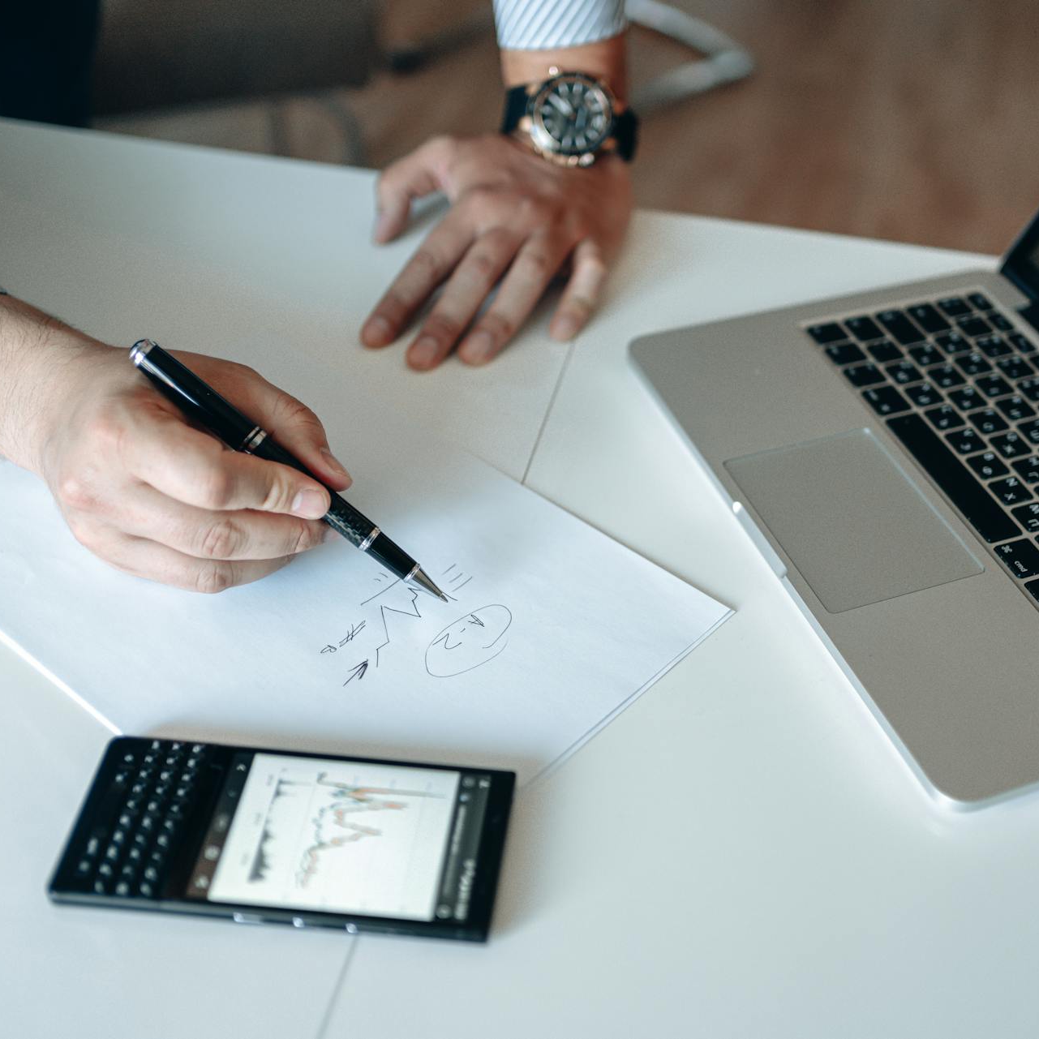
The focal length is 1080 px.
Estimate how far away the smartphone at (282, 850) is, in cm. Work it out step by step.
Edge pixels: (74, 821), (501, 862)
Real span parallel to the image plane ≈ 19.4 cm
Apparent span = √((501 - 74)² + (862 - 821)²) = 429 px
Depth = focal length · real span / apparent span = 1080 · 19.4 / 429 = 48.8 cm
